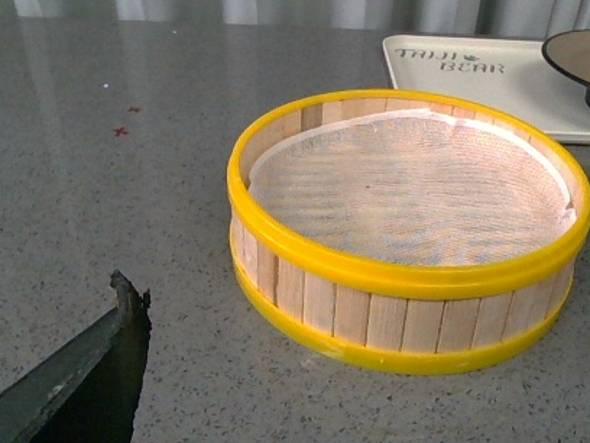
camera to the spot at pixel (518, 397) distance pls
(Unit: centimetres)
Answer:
28.2 centimetres
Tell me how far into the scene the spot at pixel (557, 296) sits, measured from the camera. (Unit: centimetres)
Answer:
30.5 centimetres
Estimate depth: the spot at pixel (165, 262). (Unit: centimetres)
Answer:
36.9 centimetres
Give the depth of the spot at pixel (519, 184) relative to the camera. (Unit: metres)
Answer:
0.386 metres
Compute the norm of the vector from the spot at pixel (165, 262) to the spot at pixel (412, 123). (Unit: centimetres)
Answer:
20.9 centimetres
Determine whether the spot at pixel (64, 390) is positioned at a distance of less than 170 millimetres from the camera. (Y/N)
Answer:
Y
